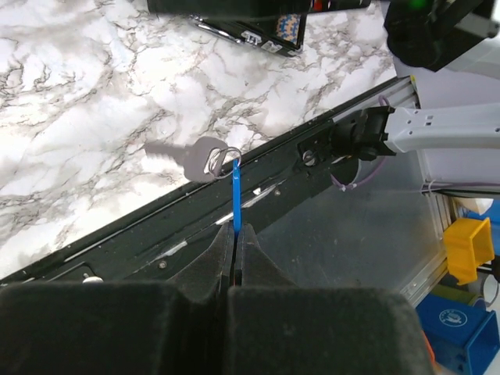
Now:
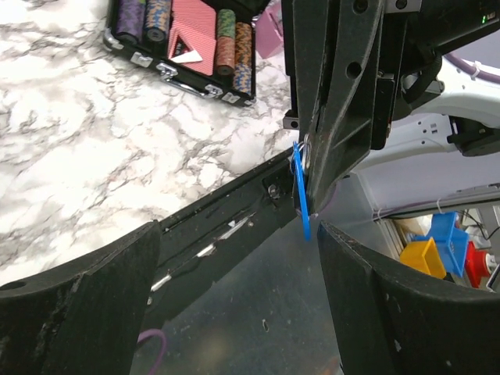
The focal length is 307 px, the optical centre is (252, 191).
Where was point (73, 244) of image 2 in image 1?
[90, 207]
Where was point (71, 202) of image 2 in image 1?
[88, 166]
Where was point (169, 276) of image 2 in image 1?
[184, 242]
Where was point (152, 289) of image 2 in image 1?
[167, 254]
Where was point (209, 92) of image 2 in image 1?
[246, 40]
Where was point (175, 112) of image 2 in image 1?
[204, 63]
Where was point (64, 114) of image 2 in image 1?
[80, 68]
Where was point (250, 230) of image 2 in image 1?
[276, 198]
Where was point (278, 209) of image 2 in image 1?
[311, 177]
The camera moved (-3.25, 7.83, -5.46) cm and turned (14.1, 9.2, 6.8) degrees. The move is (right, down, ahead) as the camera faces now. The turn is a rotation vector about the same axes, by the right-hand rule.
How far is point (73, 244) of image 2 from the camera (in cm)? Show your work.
In image 1: (90, 207)
Lens distortion: small
Without the rotation = (90, 207) rotated by (-14.1, -9.2, -6.8) degrees = (17, 318)
Shift in y = 318 − 244 = 74 px
Pixels from centre = 318 − 191 = 127 px
Depth = (focal length × move down − pixels from centre × move ahead) / shift = (307 × 7.83 − 127 × (-5.46)) / 74 = (2403.81 − (-693.42)) / 74 = 3097.23 / 74 = 41.9 cm
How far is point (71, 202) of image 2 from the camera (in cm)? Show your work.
In image 1: (88, 166)
Lens distortion: small
Without the rotation = (88, 166) rotated by (-14.1, -9.2, -6.8) degrees = (16, 269)
Shift in y = 269 − 202 = 67 px
Pixels from centre = 269 − 191 = 78 px
Depth = (focal length × move down − pixels from centre × move ahead) / shift = (307 × 7.83 − 78 × (-5.46)) / 67 = (2403.81 − (-425.88)) / 67 = 2829.69 / 67 = 42.2 cm
